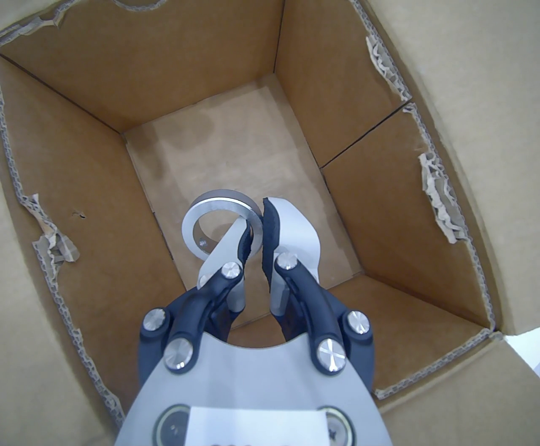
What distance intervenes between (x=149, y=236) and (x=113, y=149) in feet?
0.339

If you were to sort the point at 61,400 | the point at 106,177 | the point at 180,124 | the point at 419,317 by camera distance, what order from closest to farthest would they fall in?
1. the point at 61,400
2. the point at 419,317
3. the point at 106,177
4. the point at 180,124

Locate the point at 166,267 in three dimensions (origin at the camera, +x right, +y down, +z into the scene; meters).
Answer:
(-0.108, 0.060, 0.226)

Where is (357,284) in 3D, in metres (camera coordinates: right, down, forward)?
(0.114, 0.083, 0.233)

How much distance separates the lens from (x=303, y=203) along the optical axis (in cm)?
25.4

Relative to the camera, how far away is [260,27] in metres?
0.177

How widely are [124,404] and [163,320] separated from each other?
89mm

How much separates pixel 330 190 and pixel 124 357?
0.813ft

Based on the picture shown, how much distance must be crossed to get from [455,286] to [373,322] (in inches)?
2.64

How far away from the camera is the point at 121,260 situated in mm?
161

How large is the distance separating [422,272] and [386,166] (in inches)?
3.45

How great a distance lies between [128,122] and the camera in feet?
0.755

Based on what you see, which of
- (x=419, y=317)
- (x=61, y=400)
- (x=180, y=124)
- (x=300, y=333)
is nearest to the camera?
(x=300, y=333)

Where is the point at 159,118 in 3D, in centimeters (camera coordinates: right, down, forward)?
(-12.6, -11.8, 24.5)

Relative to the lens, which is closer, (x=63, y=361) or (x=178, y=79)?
(x=63, y=361)

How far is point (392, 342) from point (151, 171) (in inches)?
11.56

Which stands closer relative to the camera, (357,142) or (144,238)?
(357,142)

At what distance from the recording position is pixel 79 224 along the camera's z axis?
13.4 centimetres

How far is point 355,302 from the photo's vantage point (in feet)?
0.657

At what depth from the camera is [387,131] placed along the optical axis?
12.7 centimetres

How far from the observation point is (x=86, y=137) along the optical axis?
17.9 centimetres

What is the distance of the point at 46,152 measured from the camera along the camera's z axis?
128mm

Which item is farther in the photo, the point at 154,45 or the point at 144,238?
the point at 144,238
